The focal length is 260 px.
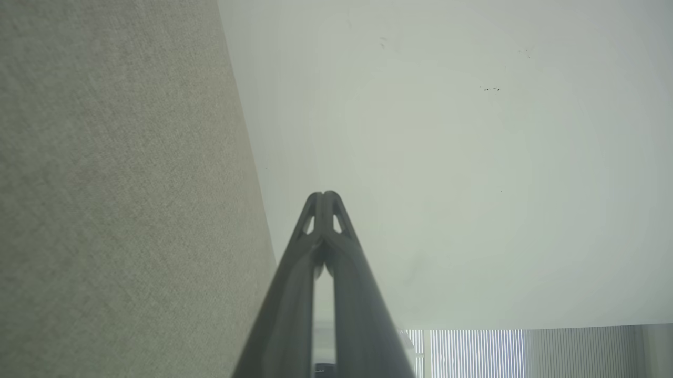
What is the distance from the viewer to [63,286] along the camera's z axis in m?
0.13

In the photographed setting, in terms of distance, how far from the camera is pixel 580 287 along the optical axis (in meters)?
0.86

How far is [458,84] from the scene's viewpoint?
56.0 cm

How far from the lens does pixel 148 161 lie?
0.605 feet

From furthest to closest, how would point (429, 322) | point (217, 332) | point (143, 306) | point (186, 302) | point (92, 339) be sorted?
point (429, 322)
point (217, 332)
point (186, 302)
point (143, 306)
point (92, 339)

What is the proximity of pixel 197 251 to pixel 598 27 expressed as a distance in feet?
2.56

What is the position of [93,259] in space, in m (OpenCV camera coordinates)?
(-0.142, 0.047, 0.144)

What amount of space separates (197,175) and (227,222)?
0.273 ft

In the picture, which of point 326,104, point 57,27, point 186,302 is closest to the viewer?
point 57,27

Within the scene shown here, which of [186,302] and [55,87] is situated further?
[186,302]

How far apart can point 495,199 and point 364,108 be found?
0.47m

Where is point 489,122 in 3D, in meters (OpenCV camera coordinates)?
(0.364, -0.134, 0.605)

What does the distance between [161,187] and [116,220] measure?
0.144 feet

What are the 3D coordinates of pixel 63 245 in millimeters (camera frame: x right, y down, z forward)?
(-144, 36, 128)

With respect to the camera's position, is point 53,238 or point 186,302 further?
point 186,302

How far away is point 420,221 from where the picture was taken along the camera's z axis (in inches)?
31.52

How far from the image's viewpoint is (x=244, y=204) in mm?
359

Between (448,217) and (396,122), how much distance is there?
0.36 metres

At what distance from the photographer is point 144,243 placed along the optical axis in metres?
0.18

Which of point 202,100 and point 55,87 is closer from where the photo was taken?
point 55,87

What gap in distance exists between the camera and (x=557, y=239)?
787 mm

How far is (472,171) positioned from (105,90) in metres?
0.74

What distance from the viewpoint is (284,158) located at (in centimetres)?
68.1
